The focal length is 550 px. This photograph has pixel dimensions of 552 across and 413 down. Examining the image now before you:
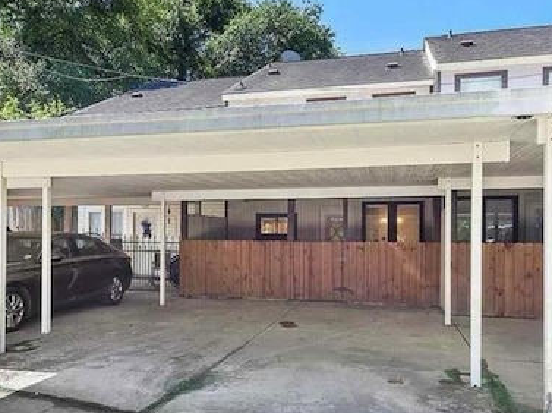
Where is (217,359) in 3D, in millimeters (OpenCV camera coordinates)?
(-664, 1730, 6089)

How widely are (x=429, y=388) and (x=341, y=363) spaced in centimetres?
111

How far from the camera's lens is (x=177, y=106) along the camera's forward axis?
15715 mm

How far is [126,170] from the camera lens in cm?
607

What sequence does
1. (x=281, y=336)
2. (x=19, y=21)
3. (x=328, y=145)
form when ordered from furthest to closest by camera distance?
(x=19, y=21) → (x=281, y=336) → (x=328, y=145)

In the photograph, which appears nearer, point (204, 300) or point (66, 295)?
point (66, 295)

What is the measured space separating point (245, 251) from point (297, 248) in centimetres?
113

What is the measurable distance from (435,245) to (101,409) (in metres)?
8.23

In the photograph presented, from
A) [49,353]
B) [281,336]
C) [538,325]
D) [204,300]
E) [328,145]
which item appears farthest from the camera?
[204,300]

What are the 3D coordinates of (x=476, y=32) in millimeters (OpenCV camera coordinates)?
(5418, -4727, 16262)

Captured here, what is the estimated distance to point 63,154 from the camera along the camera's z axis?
5.60 meters

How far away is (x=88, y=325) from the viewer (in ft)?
26.0

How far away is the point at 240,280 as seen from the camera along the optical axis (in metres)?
11.8

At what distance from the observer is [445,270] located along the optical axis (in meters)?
9.10

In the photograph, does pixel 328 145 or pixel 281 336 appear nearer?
pixel 328 145

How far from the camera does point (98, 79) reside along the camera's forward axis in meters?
23.9

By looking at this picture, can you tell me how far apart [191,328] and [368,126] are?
4802mm

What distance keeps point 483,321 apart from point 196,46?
84.8 feet

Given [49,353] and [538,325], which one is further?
[538,325]

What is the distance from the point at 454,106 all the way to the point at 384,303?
7750 millimetres

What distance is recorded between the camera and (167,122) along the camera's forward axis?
439cm

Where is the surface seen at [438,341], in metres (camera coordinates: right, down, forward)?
(2.12, 1.80, 7.50)

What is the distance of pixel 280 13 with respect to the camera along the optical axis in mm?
29583
